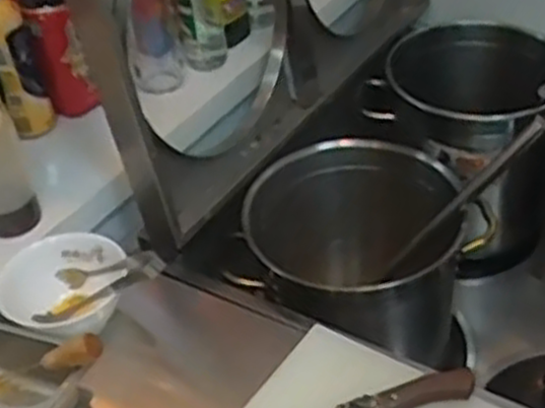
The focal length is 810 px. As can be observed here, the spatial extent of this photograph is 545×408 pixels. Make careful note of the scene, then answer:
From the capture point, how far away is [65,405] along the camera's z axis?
853 mm

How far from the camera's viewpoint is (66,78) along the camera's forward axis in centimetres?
118.5

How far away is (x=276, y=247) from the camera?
1.29m

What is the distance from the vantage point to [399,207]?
1.23 m

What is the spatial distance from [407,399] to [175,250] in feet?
1.31

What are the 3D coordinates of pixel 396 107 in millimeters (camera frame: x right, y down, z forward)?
(206, -161, 1345)

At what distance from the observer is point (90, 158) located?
124.1cm

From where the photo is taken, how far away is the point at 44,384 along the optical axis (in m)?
0.90

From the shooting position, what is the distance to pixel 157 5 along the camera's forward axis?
1212mm

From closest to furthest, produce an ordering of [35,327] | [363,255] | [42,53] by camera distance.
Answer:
[35,327] < [42,53] < [363,255]

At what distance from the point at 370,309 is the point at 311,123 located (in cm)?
39.0

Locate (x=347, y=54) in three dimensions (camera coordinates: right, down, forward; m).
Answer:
(0.125, -0.247, 1.352)

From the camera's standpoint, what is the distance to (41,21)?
44.41 inches

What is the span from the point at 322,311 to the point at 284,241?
28.1cm

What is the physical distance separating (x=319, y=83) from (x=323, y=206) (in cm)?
20.6

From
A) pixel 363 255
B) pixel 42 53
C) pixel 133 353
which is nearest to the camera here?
pixel 133 353

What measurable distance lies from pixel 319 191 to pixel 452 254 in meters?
0.24

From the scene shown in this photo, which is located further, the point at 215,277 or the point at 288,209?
the point at 288,209

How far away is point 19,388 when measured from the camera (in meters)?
0.90

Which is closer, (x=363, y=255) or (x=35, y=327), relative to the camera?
(x=35, y=327)

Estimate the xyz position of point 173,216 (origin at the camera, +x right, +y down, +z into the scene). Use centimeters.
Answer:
(-12.5, 1.7, 105.0)

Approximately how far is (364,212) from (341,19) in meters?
0.47
